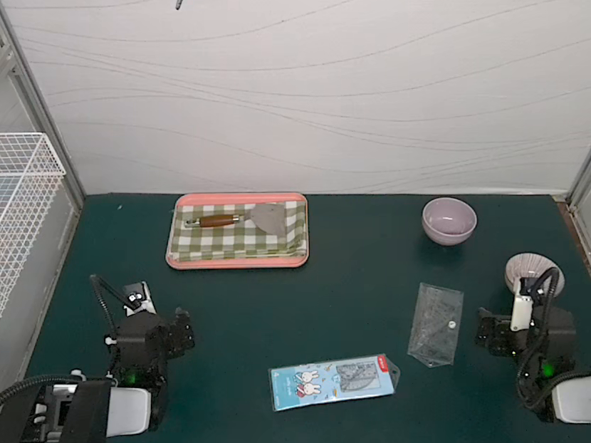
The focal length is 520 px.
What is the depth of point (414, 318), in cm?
103.4
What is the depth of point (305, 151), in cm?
115.9
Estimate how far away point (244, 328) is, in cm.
107.8
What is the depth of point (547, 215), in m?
1.233
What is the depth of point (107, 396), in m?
0.515
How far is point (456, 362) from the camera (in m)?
0.969
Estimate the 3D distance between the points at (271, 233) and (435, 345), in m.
0.422
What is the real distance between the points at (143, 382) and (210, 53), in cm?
61.3
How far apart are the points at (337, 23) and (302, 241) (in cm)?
44.4
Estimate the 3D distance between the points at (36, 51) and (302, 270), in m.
0.656
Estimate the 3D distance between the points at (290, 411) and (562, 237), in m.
0.734
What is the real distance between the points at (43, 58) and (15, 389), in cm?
74.4
